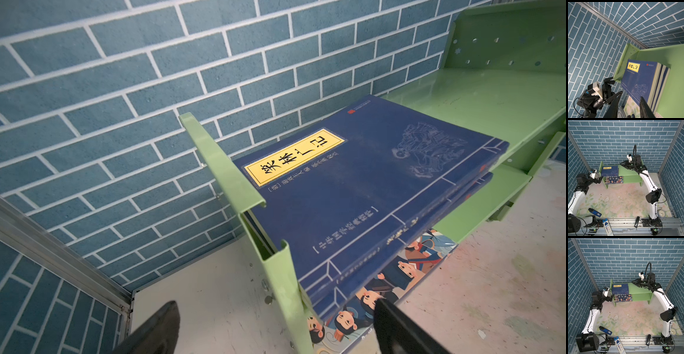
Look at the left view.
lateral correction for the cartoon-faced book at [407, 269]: right
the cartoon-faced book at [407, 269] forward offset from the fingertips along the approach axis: 5 inches
